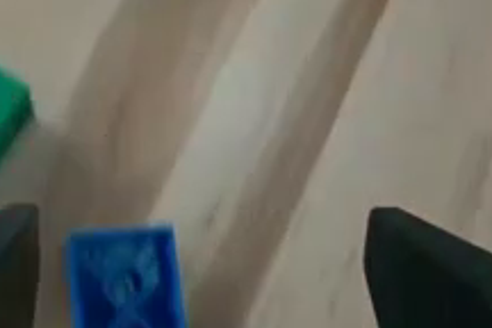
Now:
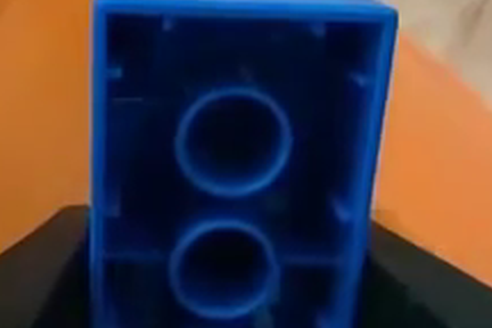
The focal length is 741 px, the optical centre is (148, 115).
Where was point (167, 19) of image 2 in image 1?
moved
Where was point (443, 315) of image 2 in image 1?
on the gripper
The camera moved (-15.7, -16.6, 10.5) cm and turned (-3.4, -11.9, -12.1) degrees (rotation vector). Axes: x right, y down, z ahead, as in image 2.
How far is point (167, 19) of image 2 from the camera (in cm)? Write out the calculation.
Same point in image 1: it moved, so can't triangulate
Depth by eye ~ 8.1 cm
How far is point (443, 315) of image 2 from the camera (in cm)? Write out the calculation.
Same point in image 1: it moves with the camera, so can't triangulate
Depth by eye ~ 7.2 cm
